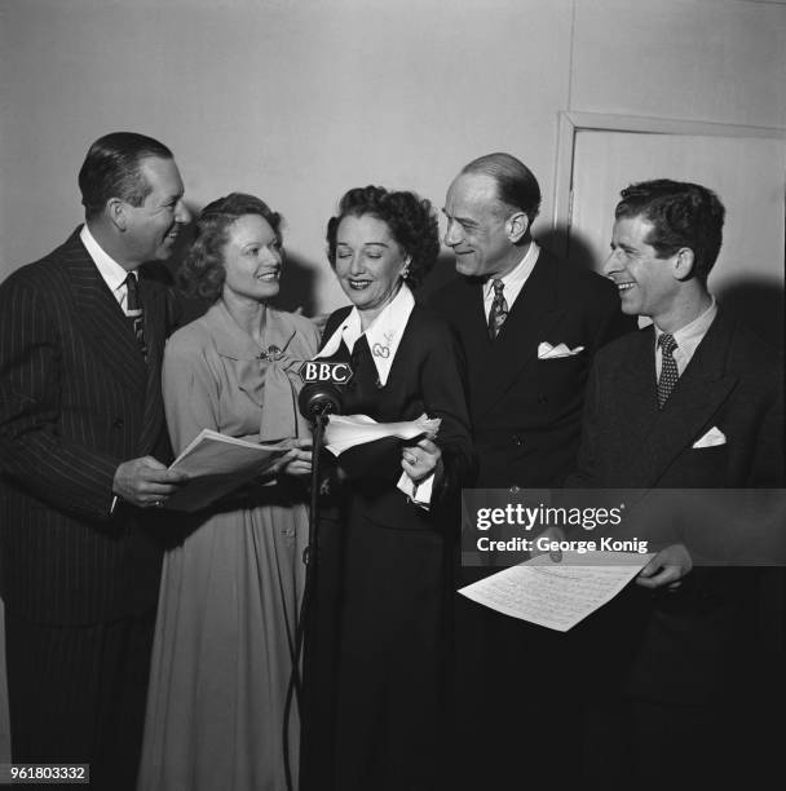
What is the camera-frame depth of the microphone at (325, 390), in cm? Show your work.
Edge pixels: (311, 359), (311, 421)
Real span parallel to the image plane ≈ 13.6 cm
Span in the image = 421 − 359 = 62 px
Focal length ≈ 850 px
Depth = focal length × real span ÷ span in the image = 850 × 13.6 ÷ 62 = 186.5 cm
